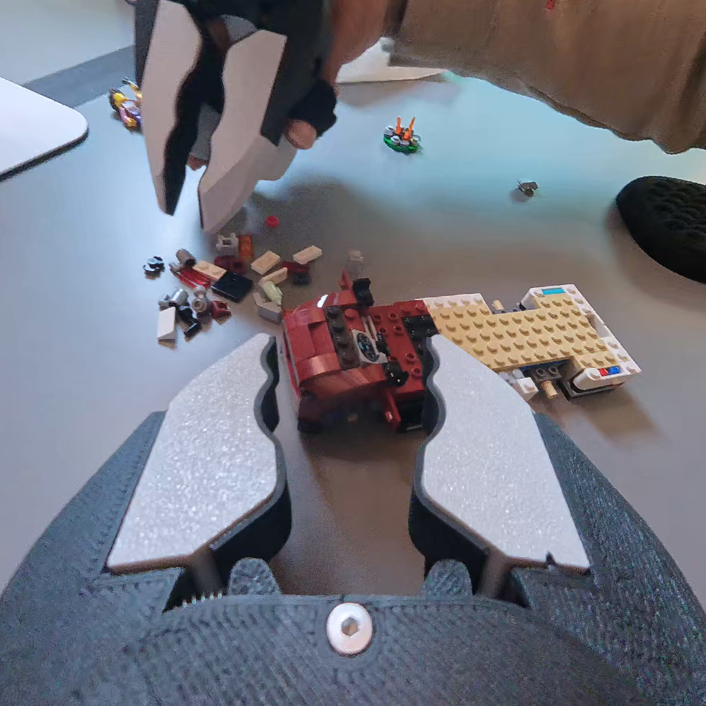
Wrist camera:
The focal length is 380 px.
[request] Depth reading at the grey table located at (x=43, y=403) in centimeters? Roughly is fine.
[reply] The camera is 16 centimetres from the grey table located at (x=43, y=403).
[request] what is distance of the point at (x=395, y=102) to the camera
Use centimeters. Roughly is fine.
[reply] 39 centimetres.
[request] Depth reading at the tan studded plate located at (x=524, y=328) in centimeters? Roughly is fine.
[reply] Depth: 20 centimetres.
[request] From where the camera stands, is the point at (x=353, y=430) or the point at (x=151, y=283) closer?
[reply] That's the point at (x=353, y=430).
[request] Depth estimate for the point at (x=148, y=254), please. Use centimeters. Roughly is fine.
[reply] It's about 22 centimetres away.
